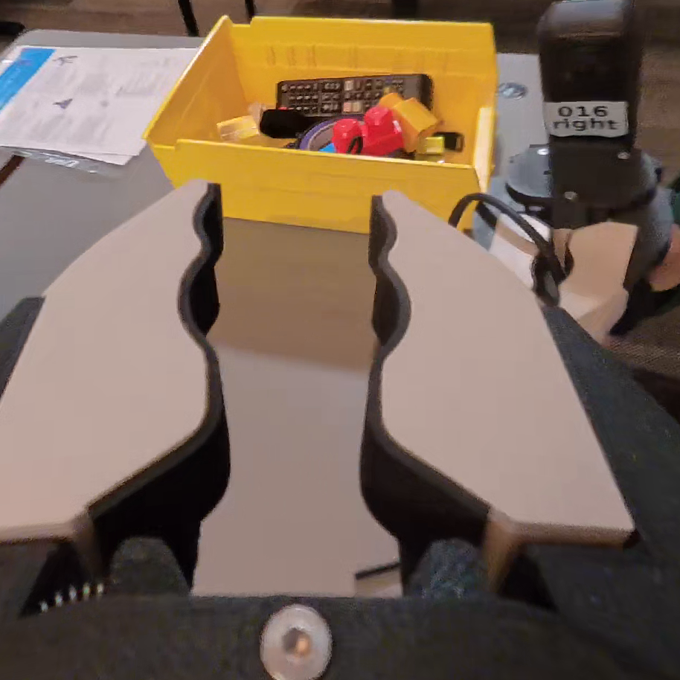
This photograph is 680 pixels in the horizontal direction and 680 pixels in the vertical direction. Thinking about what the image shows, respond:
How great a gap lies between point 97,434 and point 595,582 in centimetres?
5.6

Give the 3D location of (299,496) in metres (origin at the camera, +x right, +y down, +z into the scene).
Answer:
(-0.029, 0.098, 0.422)

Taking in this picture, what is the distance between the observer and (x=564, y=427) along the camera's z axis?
0.078 metres

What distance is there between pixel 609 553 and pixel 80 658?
0.051 metres

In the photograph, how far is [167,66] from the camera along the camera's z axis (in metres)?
0.717

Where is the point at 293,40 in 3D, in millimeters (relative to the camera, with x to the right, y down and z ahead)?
(-50, -321, 590)

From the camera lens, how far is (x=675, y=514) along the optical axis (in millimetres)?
70

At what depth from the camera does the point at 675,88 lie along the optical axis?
1.751 m

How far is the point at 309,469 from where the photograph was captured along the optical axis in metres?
0.432

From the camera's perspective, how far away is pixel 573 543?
2.66 inches

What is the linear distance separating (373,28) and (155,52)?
0.340 meters

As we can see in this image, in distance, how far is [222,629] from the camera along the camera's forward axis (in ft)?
0.183

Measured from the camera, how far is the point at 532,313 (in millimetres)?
94

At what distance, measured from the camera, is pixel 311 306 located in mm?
506

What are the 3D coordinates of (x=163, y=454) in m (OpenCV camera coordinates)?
(-0.021, 0.013, 0.072)
